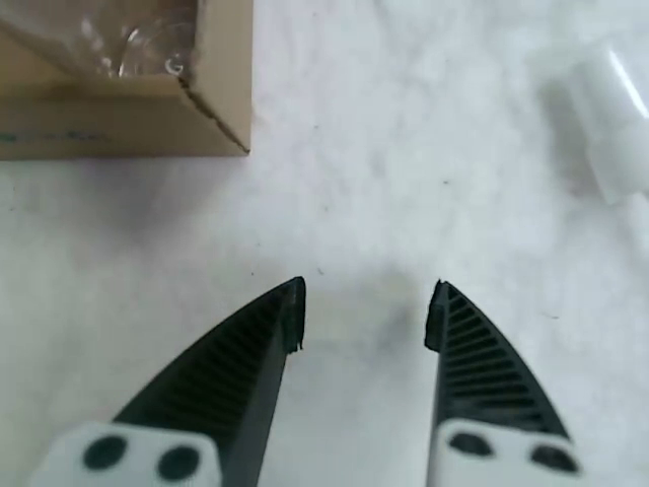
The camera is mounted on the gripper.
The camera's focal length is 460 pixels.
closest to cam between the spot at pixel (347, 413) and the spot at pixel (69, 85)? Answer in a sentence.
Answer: Of the spot at pixel (347, 413) and the spot at pixel (69, 85), nearest the camera position is the spot at pixel (69, 85).
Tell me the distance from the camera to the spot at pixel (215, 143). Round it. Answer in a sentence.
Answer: The spot at pixel (215, 143) lies at roughly 15 centimeters from the camera.
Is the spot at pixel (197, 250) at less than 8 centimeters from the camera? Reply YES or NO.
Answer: NO
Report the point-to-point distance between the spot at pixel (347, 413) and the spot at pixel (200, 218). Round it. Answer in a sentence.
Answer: In the real scene, the spot at pixel (347, 413) and the spot at pixel (200, 218) are separated by 9 centimeters, point to point.
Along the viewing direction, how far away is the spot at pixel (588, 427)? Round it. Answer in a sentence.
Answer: Looking through the camera, the spot at pixel (588, 427) is about 16 centimeters away.
